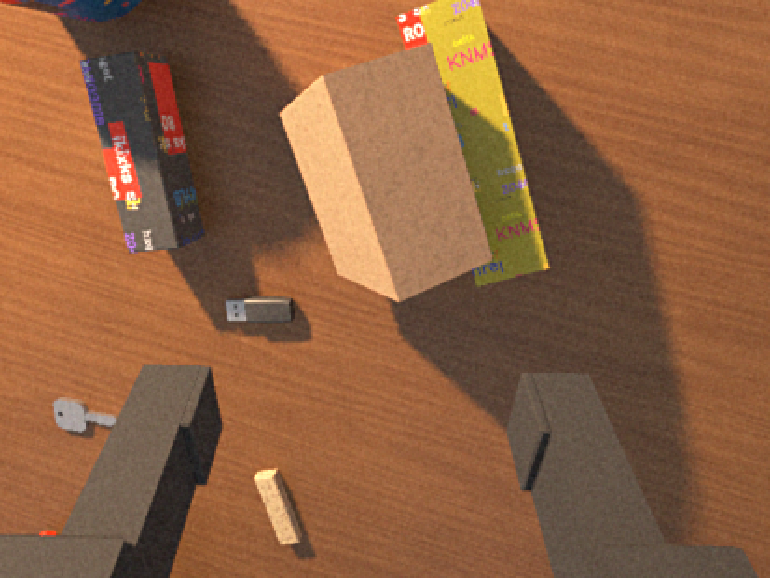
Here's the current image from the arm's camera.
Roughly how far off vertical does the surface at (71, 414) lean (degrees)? Approximately 89 deg.
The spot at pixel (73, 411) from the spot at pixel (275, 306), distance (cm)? Approximately 17 centimeters.
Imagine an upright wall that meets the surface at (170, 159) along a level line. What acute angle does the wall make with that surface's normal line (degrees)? Approximately 90 deg.
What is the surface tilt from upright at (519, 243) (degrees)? Approximately 90 deg.
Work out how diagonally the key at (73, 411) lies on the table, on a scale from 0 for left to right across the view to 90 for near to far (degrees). Approximately 4 deg.
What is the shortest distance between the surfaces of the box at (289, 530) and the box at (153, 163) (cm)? Approximately 16 centimeters.
